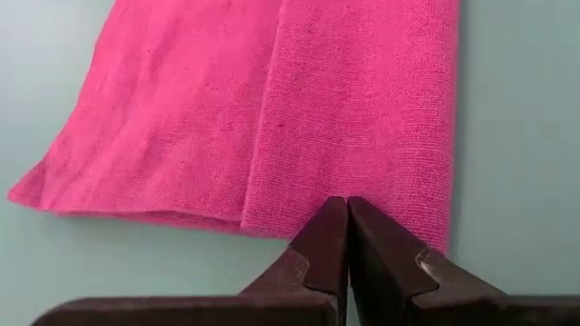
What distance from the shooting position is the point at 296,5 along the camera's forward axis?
14.4 centimetres

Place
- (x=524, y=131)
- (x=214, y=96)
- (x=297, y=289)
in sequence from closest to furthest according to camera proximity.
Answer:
(x=297, y=289), (x=524, y=131), (x=214, y=96)

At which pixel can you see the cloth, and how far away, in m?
[280,85], 0.132 m

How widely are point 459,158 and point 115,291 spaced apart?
0.417ft

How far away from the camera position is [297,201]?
0.398 feet

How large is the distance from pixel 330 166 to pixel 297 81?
31mm

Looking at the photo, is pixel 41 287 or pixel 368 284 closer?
pixel 368 284

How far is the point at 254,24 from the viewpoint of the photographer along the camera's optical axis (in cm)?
16.3

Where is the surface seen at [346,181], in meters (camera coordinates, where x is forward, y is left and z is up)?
(0.121, -0.017, -0.006)

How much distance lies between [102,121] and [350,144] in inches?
4.80

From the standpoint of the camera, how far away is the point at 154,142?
0.523 ft

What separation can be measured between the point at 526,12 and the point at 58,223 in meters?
0.20

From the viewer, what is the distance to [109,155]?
168mm

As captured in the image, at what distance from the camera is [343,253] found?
2.94 inches

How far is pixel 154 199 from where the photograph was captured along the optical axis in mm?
148

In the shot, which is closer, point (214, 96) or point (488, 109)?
point (488, 109)

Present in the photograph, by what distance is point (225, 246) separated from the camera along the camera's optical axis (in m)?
0.14

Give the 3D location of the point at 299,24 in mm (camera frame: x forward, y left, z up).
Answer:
(140, -3, 50)
